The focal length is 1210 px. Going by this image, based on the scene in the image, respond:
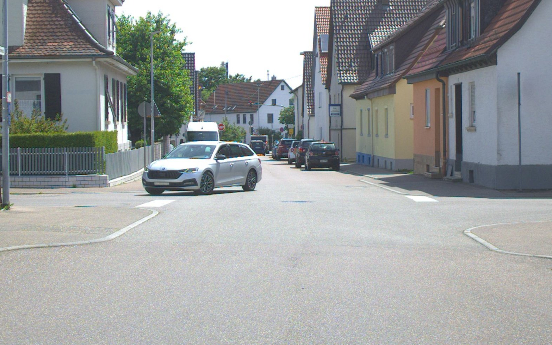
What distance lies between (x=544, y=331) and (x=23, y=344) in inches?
166

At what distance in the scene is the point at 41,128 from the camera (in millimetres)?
38925

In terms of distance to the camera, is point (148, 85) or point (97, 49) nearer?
point (97, 49)

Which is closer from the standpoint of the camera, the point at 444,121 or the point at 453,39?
the point at 444,121

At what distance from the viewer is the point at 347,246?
687 inches

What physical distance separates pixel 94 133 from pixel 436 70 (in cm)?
1302

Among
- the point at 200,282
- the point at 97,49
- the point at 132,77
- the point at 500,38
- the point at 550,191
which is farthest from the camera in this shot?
the point at 132,77

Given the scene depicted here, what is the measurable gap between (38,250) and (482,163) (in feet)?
76.1

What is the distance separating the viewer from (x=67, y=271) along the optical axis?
13.7 m

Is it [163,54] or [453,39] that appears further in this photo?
[163,54]

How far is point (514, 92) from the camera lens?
3356 centimetres

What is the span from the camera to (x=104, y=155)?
123ft

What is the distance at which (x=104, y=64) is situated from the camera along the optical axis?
4197cm

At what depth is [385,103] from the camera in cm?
6096

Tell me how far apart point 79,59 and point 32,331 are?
33.1 m

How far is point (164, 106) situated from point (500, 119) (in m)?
21.4

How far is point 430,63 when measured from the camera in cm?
4732

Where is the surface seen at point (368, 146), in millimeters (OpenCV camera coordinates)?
(5278, -1482, 68757)

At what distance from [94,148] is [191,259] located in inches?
890

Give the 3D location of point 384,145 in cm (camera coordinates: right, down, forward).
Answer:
(550, -137, 6142)

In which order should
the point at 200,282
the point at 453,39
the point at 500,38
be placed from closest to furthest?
the point at 200,282
the point at 500,38
the point at 453,39

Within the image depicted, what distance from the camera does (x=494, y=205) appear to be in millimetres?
27159

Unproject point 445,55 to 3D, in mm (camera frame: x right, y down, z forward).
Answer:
(6284, -4317, 44952)
